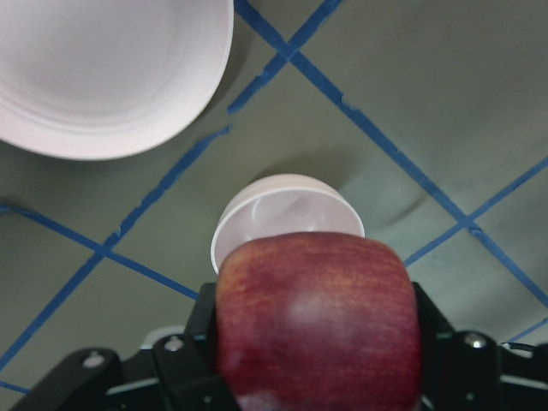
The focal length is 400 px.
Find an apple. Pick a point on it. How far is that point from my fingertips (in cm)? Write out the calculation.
Where the fingertips would meet: at (309, 301), depth ~ 15.9 cm
Apple: at (318, 333), depth ~ 11.9 cm
Forward = object depth - fingertip depth = 11.9 - 15.9 = -4.0 cm
Right of the fingertips ~ 0.0 cm
Down from the fingertips ~ 0.0 cm
Straight-line distance = sqrt(forward**2 + right**2 + down**2) = sqrt((-4.0)**2 + 0.0**2 + 0.0**2) = 4.0 cm
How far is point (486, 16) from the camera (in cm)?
27.6
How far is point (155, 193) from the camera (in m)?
0.33
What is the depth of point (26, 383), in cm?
45.5
